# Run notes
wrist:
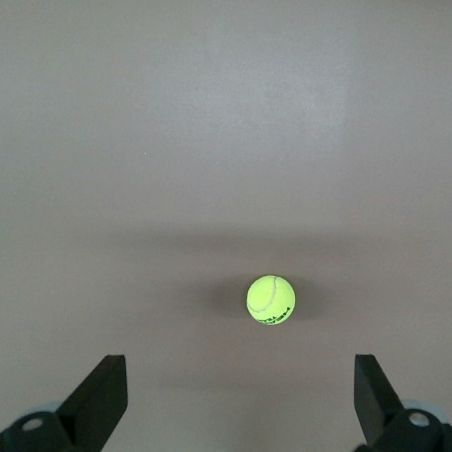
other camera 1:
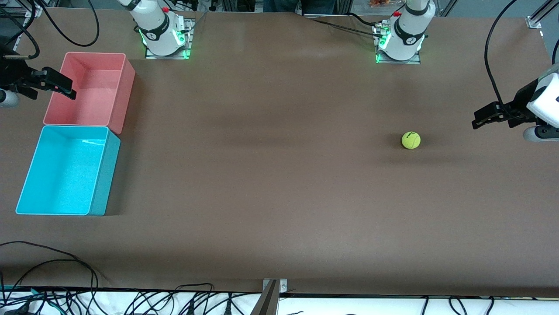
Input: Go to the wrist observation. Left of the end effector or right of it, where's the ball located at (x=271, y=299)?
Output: right
